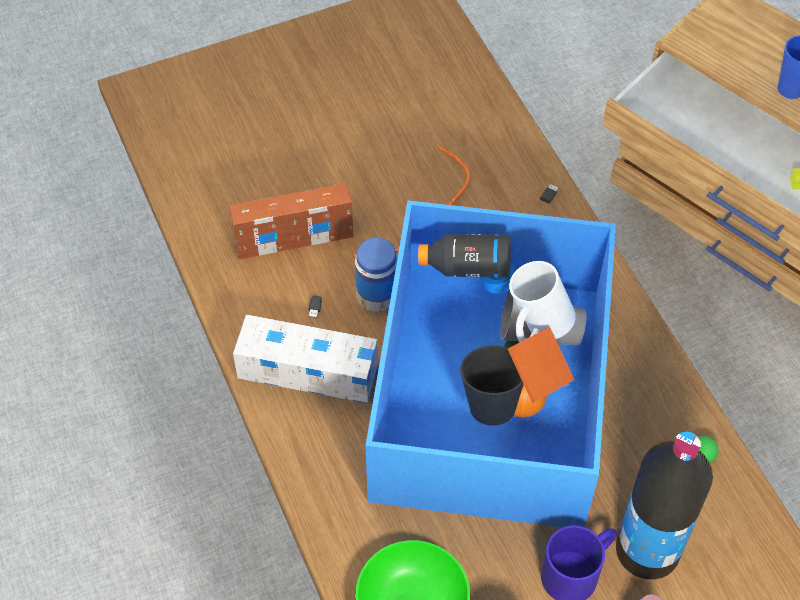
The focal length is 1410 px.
Prompt: How far would I have to move to get from the tile @ <541, 364> to the box @ <292, 221> in a straight line?
Response: 0.47 m.

Prompt: Measure the straight-line distance from the jar @ <375, 273> to the bottle @ <469, 255>.
Response: 0.15 m.

Prompt: Depth of the box @ <292, 221> from the viewer?
Response: 2.13 m.

Prompt: What depth does the camera see the tile @ <541, 364> at?
Response: 1.90 m.

Prompt: Range to the bottle @ <469, 255>?
Response: 1.98 m.

Prompt: Distance from the surface at <318, 492> to the surface at <576, 369>?
Response: 0.42 m.

Prompt: If I'm looking through this camera, how far away is the jar @ <375, 273>?
Response: 2.04 m.

